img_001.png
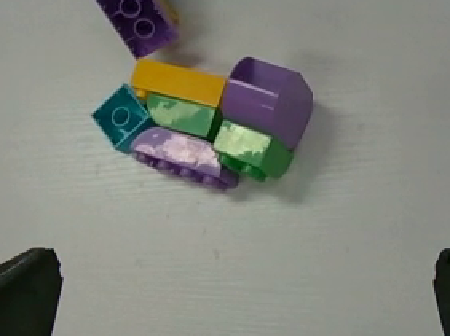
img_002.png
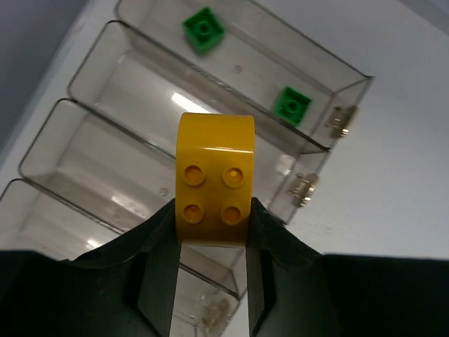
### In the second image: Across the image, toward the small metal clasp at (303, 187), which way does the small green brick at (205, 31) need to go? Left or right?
right

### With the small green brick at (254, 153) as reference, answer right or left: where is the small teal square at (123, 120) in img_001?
left

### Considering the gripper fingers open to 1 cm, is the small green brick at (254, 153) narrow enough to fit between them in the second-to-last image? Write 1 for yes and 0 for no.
0

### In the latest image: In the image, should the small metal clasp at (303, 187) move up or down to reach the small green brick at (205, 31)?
up

